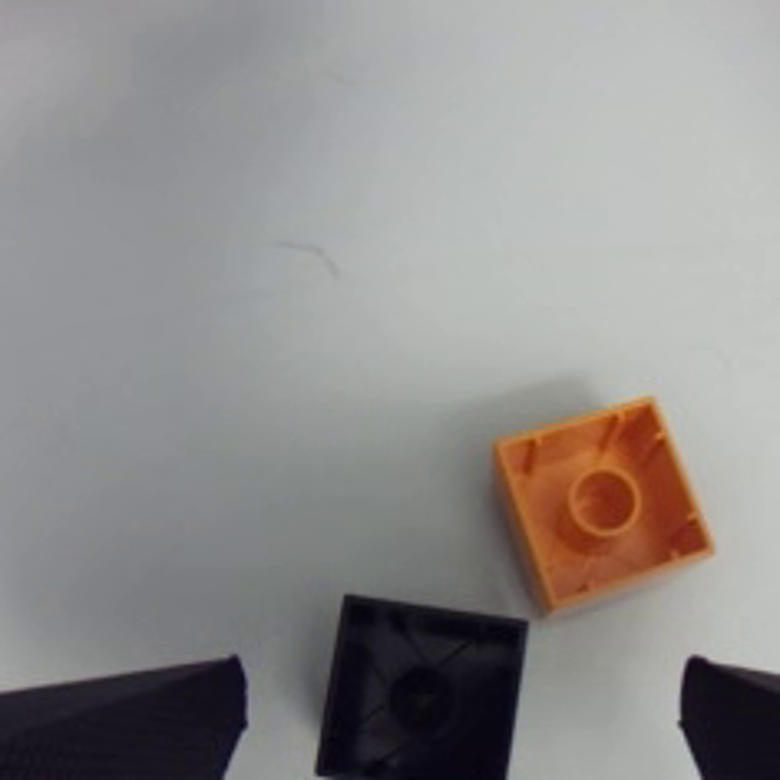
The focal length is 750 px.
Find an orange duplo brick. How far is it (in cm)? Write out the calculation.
Location: (593, 487)
Edges: (572, 421), (629, 583)
Span in pixels = sqrt((629 - 572)**2 + (583 - 421)**2) = 172 px
Actual span ~ 3.2 cm
Depth = focal length * actual span / span in pixels = 750 * 3.2 / 172 = 14.0 cm
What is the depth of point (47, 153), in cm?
18.5
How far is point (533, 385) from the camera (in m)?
0.162
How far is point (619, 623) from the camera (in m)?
0.146
